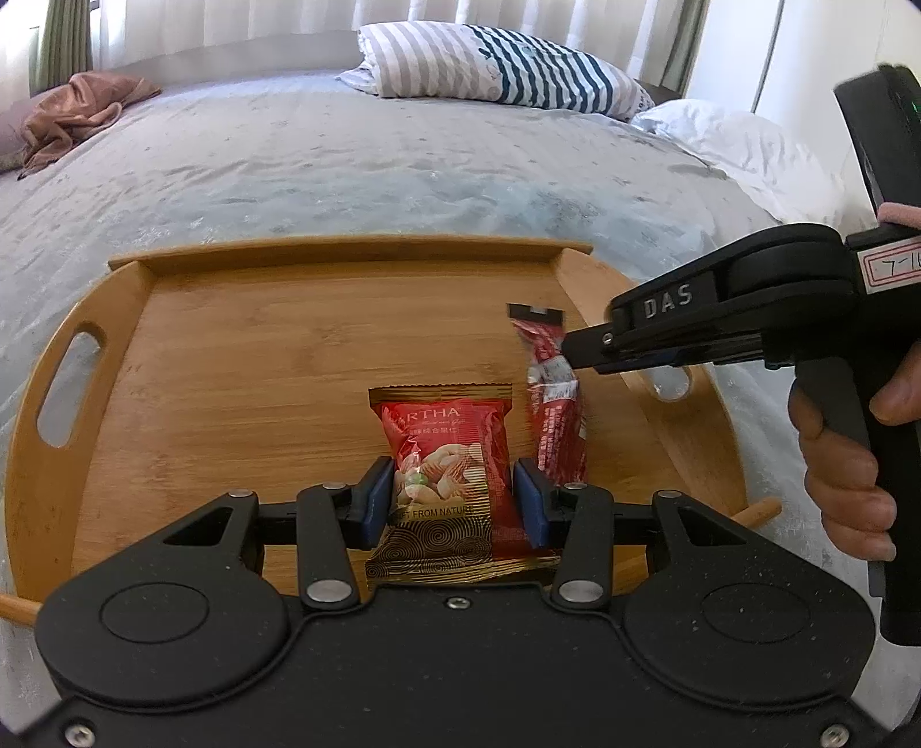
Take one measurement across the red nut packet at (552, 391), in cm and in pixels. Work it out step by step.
Actual size ≈ 2.4 cm
Opposite edges: (529, 396), (579, 387)
Apparent size = √((579 − 529)² + (396 − 387)²) = 51 px
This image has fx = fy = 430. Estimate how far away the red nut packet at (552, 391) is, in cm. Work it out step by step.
Distance from the camera = focal length × actual size ÷ apparent size = 430 × 2.4 ÷ 51 = 20.2 cm
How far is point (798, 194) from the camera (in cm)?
70.6
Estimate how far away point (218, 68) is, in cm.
102.7
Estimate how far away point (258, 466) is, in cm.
17.1
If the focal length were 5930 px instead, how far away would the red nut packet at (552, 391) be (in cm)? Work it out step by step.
Distance from the camera = focal length × actual size ÷ apparent size = 5930 × 2.4 ÷ 51 = 279.1 cm
